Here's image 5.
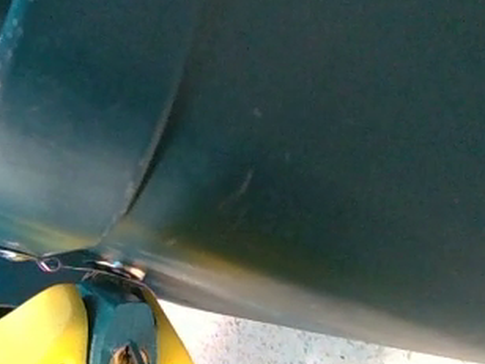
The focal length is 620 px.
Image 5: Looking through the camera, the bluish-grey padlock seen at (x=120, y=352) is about 112mm away.
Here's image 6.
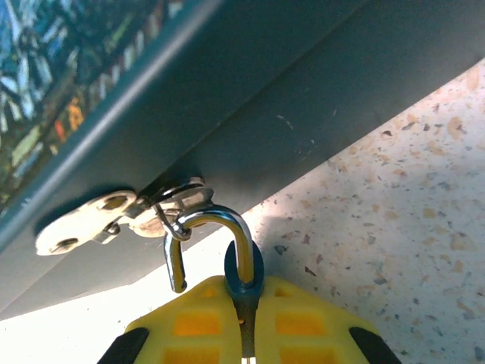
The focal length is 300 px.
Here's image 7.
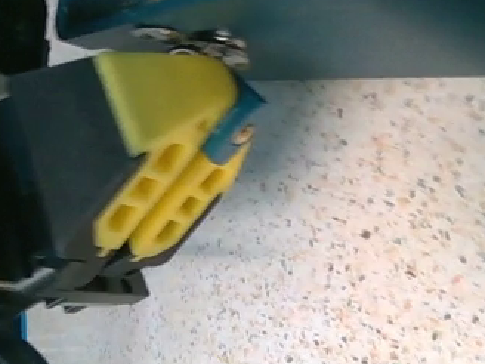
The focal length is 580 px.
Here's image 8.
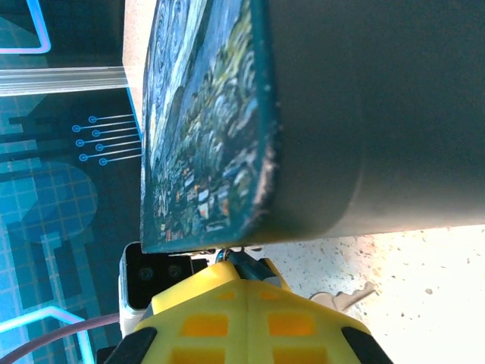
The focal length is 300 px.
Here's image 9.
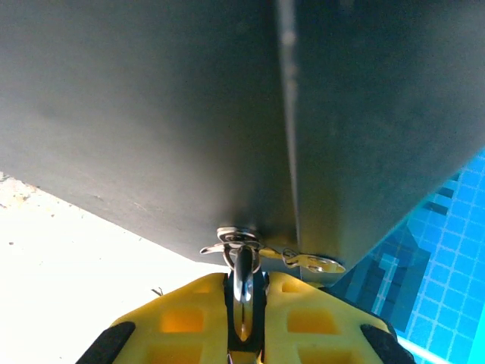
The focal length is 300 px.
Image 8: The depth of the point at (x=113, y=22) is 609mm.
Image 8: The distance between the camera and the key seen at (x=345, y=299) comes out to 181mm.
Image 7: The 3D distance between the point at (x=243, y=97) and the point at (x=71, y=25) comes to 74mm.
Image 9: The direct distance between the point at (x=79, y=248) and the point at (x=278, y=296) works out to 105mm.
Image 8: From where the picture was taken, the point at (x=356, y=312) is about 175mm away.
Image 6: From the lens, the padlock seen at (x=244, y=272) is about 76mm away.
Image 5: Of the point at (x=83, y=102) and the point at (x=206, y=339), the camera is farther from the point at (x=206, y=339).
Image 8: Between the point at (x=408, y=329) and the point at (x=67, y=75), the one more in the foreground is the point at (x=408, y=329).
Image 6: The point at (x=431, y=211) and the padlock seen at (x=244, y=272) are 53mm apart.
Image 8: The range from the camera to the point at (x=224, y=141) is 49mm.
